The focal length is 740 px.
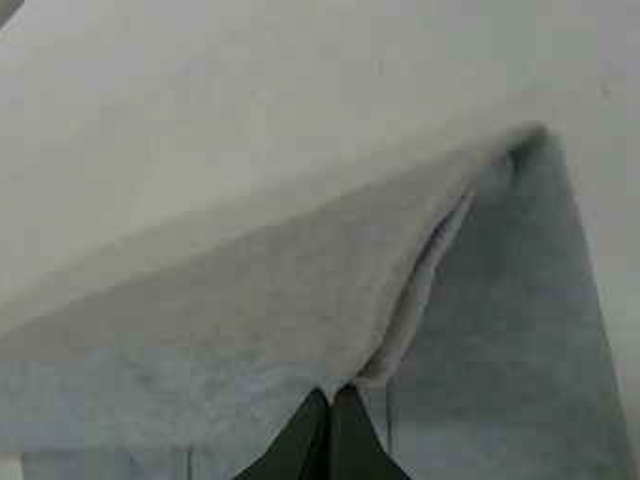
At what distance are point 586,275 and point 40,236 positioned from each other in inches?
14.62

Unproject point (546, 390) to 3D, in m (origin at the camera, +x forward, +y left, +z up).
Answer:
(0.238, -0.075, -0.050)

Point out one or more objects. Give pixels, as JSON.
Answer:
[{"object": "fabric", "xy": [187, 339]}]

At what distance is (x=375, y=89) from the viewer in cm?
29.2

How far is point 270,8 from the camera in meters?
0.334

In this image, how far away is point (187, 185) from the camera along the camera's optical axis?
378 millimetres

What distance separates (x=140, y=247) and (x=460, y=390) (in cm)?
21.5

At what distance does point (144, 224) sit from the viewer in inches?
15.98

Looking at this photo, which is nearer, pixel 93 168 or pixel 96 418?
pixel 96 418

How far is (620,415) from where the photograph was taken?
222mm

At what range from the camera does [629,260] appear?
0.728 feet

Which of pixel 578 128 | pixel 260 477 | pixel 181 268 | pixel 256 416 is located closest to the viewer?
pixel 260 477

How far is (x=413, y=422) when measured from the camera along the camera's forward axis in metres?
0.271

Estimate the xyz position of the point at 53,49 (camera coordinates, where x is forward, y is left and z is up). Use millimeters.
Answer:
(471, 162, 115)

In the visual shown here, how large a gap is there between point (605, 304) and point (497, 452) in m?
0.064

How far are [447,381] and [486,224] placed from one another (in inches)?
2.28

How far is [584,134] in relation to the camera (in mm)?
232

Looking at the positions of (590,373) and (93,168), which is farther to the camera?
(93,168)
